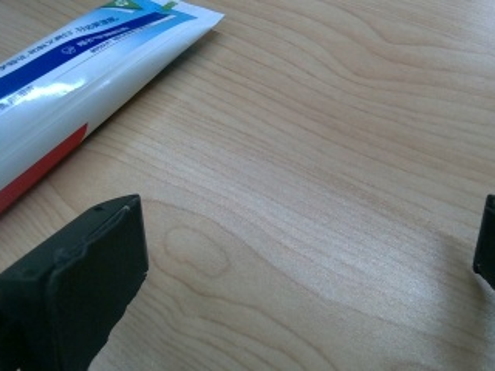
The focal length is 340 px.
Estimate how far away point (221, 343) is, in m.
0.098
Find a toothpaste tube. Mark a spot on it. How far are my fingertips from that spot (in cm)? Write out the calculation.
Where the fingertips would meet: at (305, 204), depth ≈ 11.2 cm
Toothpaste tube: at (45, 84), depth ≈ 11.8 cm
Forward = object depth - fingertip depth = 11.8 - 11.2 = 0.6 cm
Right of the fingertips ≈ -9.2 cm
Down from the fingertips ≈ -4.2 cm
Distance = √(forward² + right² + down²) = √(0.6² + (-9.2)² + (-4.2)²) = 10.1 cm
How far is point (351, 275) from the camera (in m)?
0.104
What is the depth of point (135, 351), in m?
0.098
